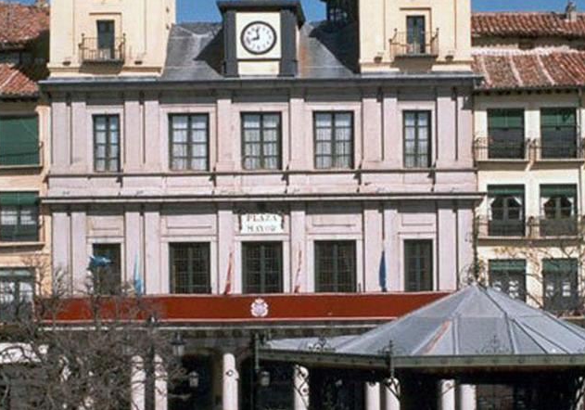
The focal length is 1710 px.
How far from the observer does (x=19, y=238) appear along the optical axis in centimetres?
6314

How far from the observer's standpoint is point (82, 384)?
3950cm

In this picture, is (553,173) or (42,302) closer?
(42,302)

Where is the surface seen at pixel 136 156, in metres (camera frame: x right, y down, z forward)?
(-5.66, -1.76, 62.08)

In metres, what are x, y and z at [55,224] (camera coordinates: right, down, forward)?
(-8.62, 0.70, 62.02)

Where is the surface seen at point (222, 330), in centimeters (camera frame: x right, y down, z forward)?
(-251, 446, 6105)

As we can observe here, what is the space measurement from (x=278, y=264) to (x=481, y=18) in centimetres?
1385

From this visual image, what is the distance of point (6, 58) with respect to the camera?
67.0 m

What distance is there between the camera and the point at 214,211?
203ft

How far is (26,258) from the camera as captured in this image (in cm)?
6277

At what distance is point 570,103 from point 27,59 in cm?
2096

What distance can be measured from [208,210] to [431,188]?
806 centimetres

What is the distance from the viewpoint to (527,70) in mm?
64468

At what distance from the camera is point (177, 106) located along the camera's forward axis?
62222mm

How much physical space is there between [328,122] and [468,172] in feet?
17.5

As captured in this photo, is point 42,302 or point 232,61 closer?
point 42,302

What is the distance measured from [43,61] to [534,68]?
1880 cm

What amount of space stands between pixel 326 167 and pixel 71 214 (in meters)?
9.40

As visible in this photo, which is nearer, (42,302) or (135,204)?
(42,302)

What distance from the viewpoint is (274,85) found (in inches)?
2440

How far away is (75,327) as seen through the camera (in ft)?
180
